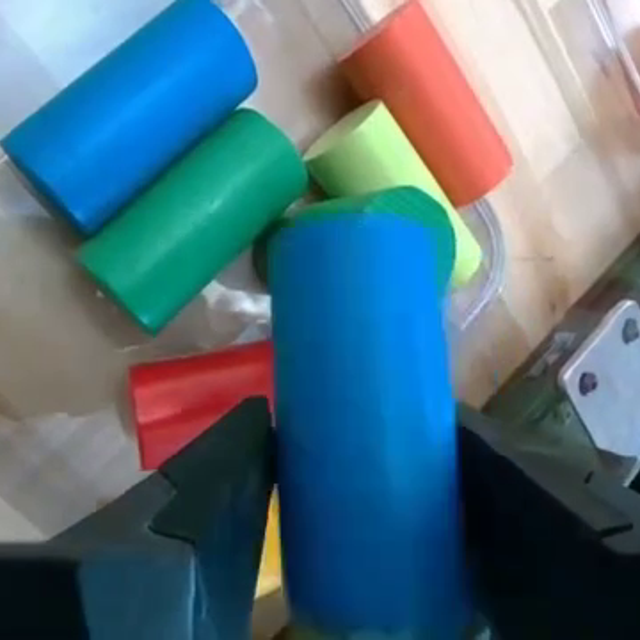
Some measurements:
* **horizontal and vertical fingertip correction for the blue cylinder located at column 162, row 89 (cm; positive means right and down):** [-5, -6]
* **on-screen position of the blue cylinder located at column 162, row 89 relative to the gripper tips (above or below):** above
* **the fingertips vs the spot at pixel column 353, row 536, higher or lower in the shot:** higher
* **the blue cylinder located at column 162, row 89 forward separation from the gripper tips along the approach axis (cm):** 6
